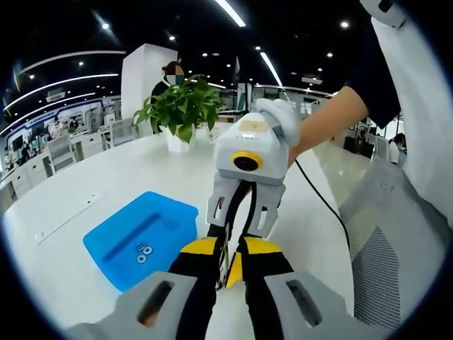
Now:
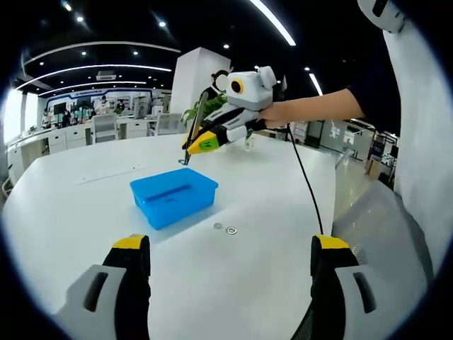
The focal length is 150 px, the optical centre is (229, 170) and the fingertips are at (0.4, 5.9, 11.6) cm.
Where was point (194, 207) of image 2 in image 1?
[173, 249]
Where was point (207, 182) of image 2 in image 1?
[182, 208]
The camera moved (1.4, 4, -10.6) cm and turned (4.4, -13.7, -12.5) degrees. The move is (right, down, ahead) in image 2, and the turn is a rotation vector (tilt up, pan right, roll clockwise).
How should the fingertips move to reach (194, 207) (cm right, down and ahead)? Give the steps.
In image 1: (173, 249)
Lens distortion: too large to triangulate
Depth by eye ≈ 29.3 cm
Right of the camera ≈ -7.2 cm
Down from the camera ≈ 7.7 cm
Offset = (right, down, depth) - fingertips = (-7.2, 7.7, 29.3) - (0.4, 5.9, 11.6) = (-7.6, 1.8, 17.7) cm
Is that point where the fingertips would close? no
